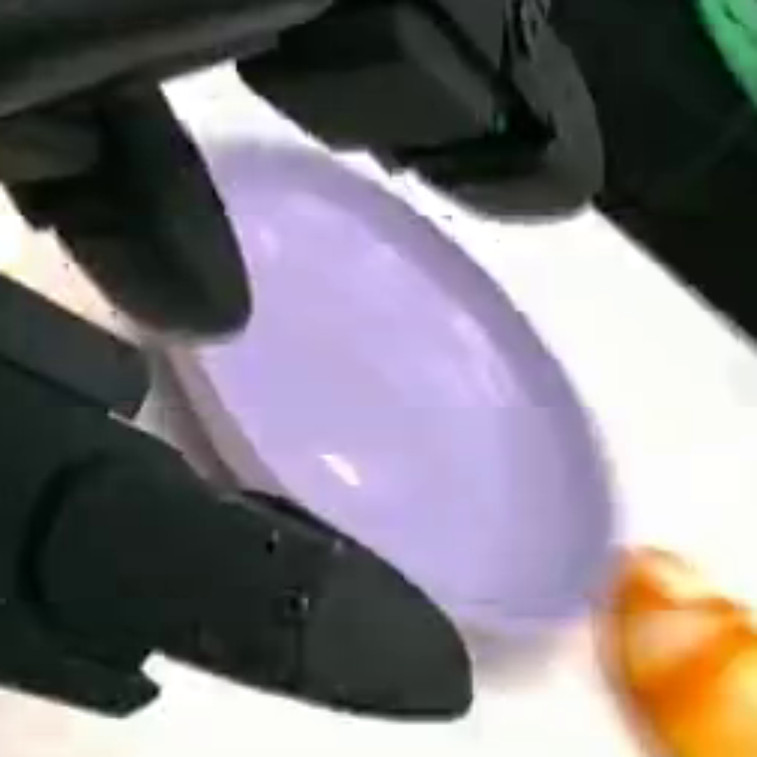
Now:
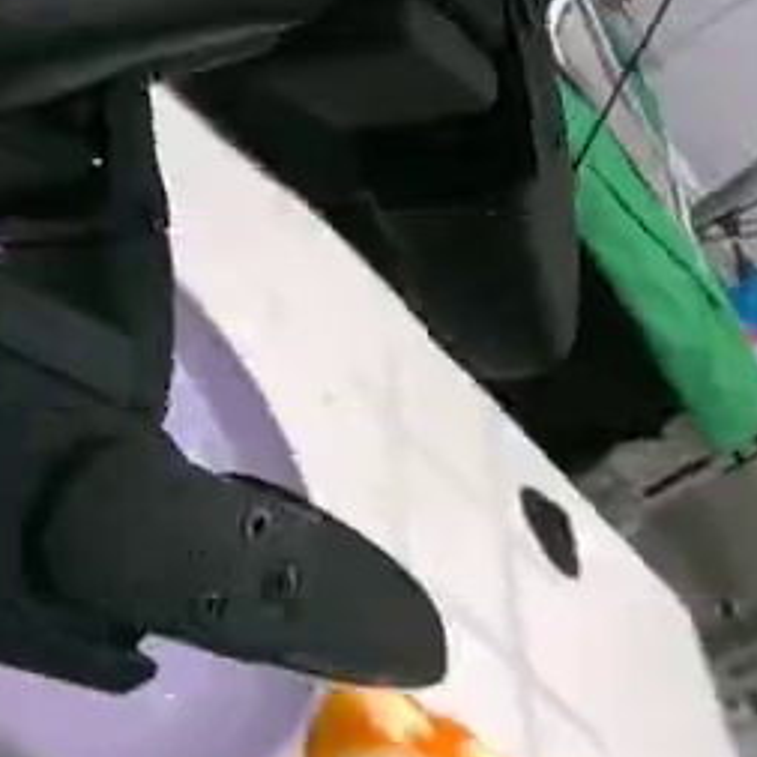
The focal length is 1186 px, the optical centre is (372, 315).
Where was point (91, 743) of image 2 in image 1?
[439, 594]
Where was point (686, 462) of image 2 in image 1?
out of view
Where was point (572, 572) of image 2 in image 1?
out of view
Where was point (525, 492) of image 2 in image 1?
out of view
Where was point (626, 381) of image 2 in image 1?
out of view
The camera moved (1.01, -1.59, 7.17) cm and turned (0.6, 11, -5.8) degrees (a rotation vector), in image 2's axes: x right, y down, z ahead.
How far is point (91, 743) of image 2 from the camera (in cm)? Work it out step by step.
Match in image 1: (439, 594)
Lens distortion: small
Corrected for the turn = (439, 594) rotated by (-0.6, -11, 5.8) degrees = (181, 604)
Disparity in y = 604 - 743 = -139 px
Pixels from centre = 604 - 315 = 289 px
Depth = (focal length * move down - pixels from centre * move ahead) / disparity = (1186 * (-1.59) - 289 * 7.17) / (-139) = (-1885.74 - 2072.13) / (-139) = -3957.87 / (-139) = 28.5 cm
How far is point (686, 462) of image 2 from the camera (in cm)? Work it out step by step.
Match in image 1: out of view, so can't triangulate
Depth by eye: about 105.7 cm
